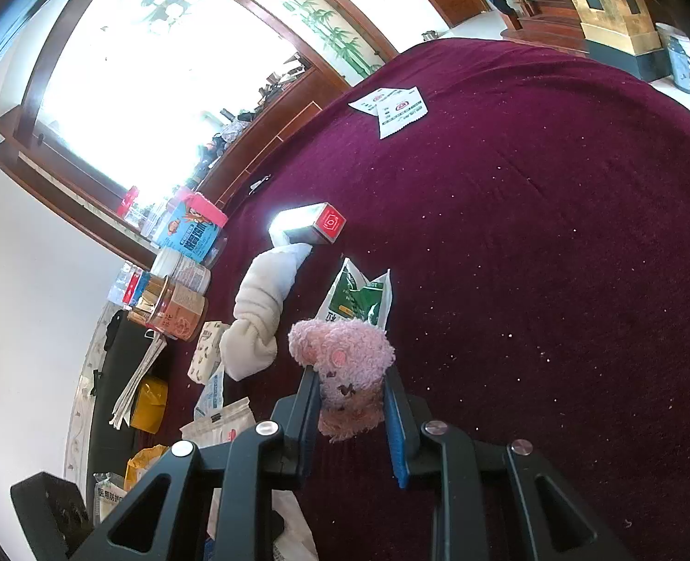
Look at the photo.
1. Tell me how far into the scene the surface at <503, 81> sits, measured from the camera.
0.205 meters.
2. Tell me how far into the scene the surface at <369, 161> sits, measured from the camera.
0.292 meters.
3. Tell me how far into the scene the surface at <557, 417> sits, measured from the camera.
0.080 meters.
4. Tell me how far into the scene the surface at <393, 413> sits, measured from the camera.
0.085 meters.
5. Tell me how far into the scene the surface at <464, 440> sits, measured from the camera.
0.066 meters.
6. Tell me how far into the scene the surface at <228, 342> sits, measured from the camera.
0.210 meters.
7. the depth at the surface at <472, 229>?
0.158 meters.
